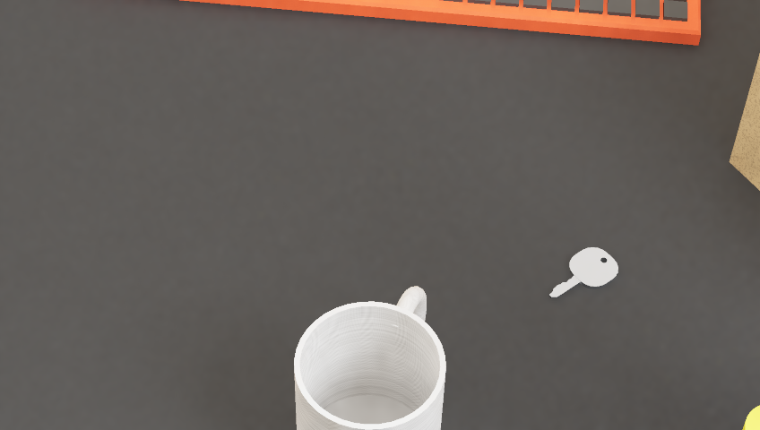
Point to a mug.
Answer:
(371,368)

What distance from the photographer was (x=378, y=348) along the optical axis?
3.041ft

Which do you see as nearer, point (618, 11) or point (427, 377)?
point (427, 377)

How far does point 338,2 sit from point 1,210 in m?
0.270

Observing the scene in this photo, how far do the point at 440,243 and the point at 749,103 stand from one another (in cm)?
20.8

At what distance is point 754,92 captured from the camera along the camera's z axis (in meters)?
1.027

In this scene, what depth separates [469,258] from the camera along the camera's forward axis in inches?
40.64

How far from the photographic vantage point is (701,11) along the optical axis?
116.7 cm

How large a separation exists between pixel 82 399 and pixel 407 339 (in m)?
0.197

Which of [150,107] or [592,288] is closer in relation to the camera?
[592,288]

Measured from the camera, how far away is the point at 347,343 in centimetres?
92.0

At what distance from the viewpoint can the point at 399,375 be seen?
37.08 inches

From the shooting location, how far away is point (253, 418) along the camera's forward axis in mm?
960

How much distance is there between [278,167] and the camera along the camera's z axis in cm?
107.4

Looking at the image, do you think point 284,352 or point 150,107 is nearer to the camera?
point 284,352

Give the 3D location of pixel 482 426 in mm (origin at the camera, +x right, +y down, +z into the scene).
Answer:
(58, 120, 959)

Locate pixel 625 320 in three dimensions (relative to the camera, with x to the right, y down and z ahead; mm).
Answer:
(146, 63, 1006)

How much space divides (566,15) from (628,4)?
0.043 meters
